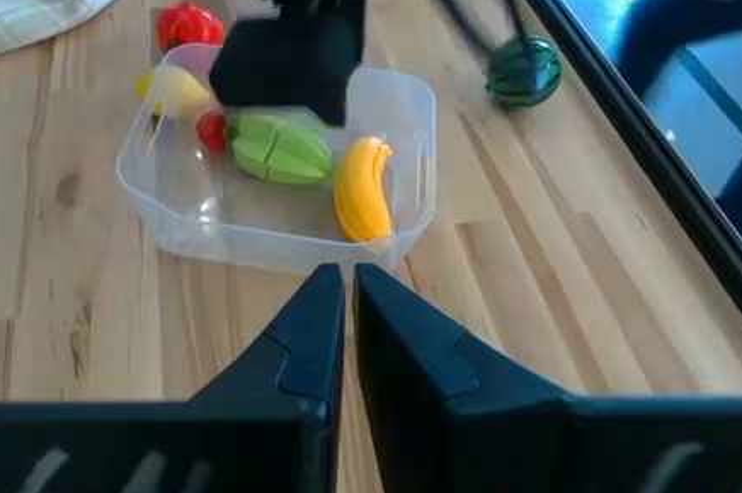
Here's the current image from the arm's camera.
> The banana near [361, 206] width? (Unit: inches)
The width across the banana near [361, 206] works out to 1.4 in.
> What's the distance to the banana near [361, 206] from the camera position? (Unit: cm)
The banana near [361, 206] lies at roughly 39.6 cm from the camera.
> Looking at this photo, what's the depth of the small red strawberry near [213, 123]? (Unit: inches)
The small red strawberry near [213, 123] sits 17.8 in from the camera.
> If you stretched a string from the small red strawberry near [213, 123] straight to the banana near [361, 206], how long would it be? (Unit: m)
A string stretched from the small red strawberry near [213, 123] to the banana near [361, 206] would measure 0.143 m.
